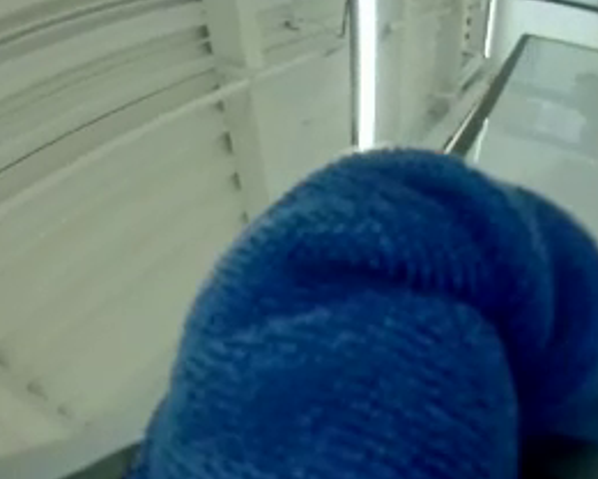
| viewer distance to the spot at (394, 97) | 2.7 metres |
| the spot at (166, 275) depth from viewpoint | 1.5 metres |
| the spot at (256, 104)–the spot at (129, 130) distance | 0.6 metres |
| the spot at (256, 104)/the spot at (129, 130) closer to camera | the spot at (129, 130) |
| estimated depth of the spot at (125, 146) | 1.1 metres |
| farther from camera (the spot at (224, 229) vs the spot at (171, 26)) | the spot at (224, 229) |
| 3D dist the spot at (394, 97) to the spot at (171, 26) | 2.0 metres |
